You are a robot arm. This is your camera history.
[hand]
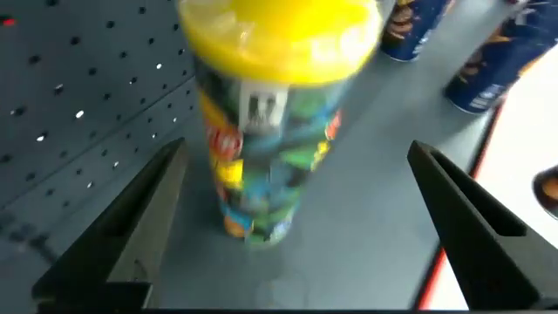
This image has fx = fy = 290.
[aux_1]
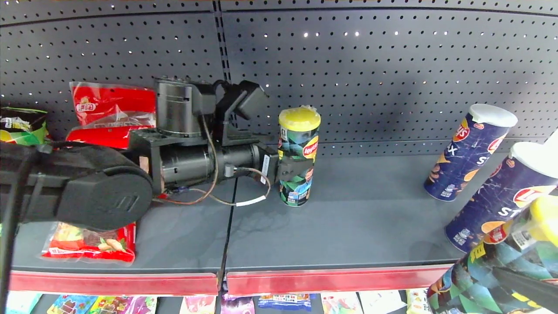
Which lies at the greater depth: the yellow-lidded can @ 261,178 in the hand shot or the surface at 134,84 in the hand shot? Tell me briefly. That would be the surface at 134,84 in the hand shot.
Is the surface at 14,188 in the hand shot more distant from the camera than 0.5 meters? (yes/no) no
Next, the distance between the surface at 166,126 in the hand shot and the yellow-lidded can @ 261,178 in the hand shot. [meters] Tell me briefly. approx 0.190 meters
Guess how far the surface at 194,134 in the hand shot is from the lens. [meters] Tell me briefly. I'd say 0.317 meters.
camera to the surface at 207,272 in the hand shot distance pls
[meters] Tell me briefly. The surface at 207,272 in the hand shot sits about 0.246 meters away.
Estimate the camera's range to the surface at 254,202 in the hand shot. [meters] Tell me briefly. 0.176 meters from the camera.
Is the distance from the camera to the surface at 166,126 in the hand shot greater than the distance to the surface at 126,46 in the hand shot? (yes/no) yes
